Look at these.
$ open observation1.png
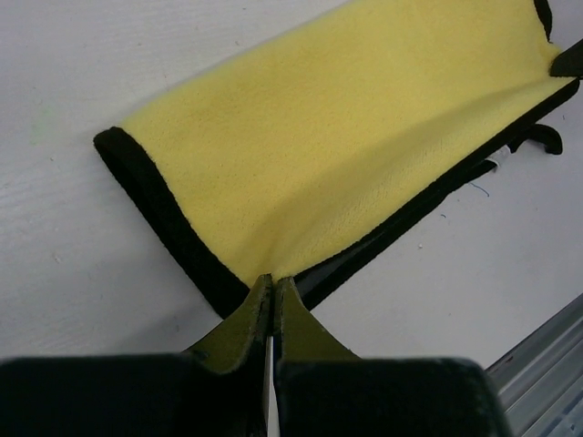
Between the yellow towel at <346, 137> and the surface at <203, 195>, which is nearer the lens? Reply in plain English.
For the surface at <203, 195> versus the yellow towel at <346, 137>, closer to the camera is the surface at <203, 195>.
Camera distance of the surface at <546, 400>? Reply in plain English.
Measured from the camera, the surface at <546, 400> is 30.2 cm away.
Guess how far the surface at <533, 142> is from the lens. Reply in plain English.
The distance between the lens and the surface at <533, 142> is 30.2 cm.
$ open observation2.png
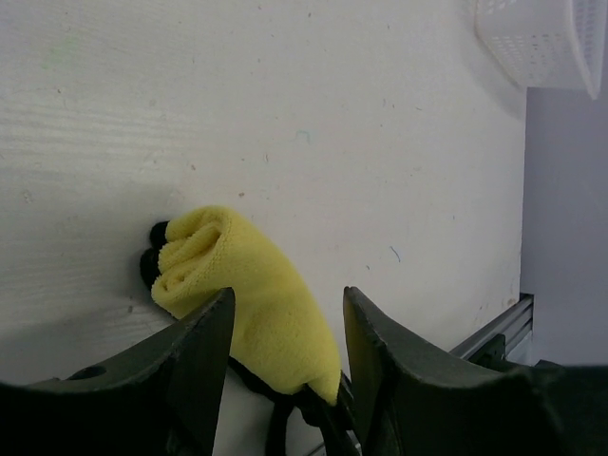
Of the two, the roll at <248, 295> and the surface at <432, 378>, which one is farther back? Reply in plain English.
Between the roll at <248, 295> and the surface at <432, 378>, the object deeper in the scene is the roll at <248, 295>.
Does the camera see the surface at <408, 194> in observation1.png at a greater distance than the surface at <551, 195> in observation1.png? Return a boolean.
False
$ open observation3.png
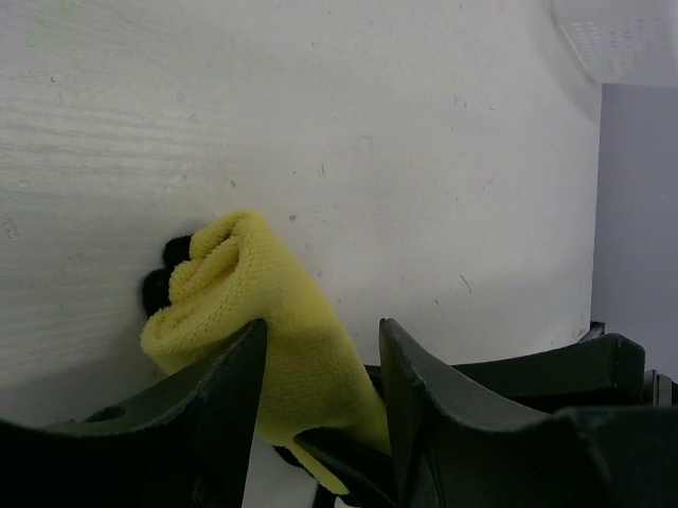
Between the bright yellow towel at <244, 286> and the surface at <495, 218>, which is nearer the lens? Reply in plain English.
In the comparison between the surface at <495, 218> and the bright yellow towel at <244, 286>, the closer to the camera is the bright yellow towel at <244, 286>.
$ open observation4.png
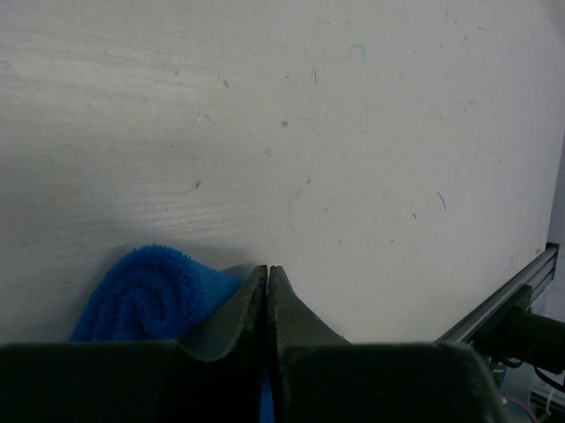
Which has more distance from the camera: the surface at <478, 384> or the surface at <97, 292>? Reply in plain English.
Checking the surface at <97, 292> against the surface at <478, 384>, the farther from the camera turns out to be the surface at <97, 292>.
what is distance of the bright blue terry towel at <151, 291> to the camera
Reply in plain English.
Looking through the camera, the bright blue terry towel at <151, 291> is about 10.5 cm away.
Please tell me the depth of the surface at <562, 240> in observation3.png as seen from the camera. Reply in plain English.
The camera is separated from the surface at <562, 240> in observation3.png by 50.9 cm.
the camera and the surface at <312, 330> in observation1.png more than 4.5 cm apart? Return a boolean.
True
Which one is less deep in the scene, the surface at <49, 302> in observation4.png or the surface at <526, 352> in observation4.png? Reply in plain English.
Comparing how far the surface at <49, 302> in observation4.png and the surface at <526, 352> in observation4.png are from the camera, the nearer is the surface at <49, 302> in observation4.png.
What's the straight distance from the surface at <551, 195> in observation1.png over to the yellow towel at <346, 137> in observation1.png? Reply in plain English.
The straight-line distance between the surface at <551, 195> in observation1.png and the yellow towel at <346, 137> in observation1.png is 22.7 cm.
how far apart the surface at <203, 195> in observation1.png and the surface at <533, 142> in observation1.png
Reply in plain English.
The real-world distance between the surface at <203, 195> in observation1.png and the surface at <533, 142> in observation1.png is approximately 28.6 cm.
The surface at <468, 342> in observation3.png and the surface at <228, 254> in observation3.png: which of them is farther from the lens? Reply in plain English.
Comparing how far the surface at <468, 342> in observation3.png and the surface at <228, 254> in observation3.png are from the camera, the farther is the surface at <468, 342> in observation3.png.
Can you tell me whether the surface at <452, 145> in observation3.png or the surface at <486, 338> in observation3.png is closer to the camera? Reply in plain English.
When the surface at <452, 145> in observation3.png and the surface at <486, 338> in observation3.png are compared by distance to the camera, the closer is the surface at <452, 145> in observation3.png.
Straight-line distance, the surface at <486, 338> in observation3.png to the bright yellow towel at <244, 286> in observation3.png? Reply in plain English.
Between the surface at <486, 338> in observation3.png and the bright yellow towel at <244, 286> in observation3.png, the distance is 28.1 cm.
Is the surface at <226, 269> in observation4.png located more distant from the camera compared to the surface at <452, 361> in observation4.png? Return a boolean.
True
